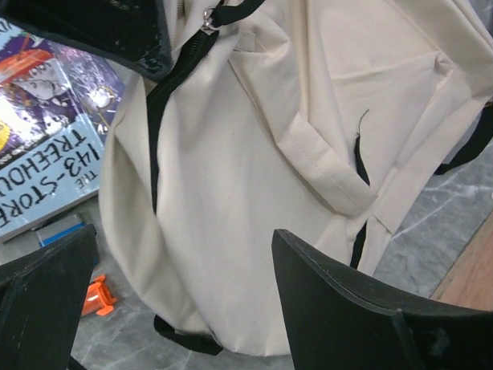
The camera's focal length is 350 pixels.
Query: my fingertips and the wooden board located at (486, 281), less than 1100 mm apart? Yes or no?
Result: yes
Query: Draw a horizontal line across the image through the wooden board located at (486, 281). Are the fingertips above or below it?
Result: above
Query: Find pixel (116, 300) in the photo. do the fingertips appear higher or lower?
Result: higher
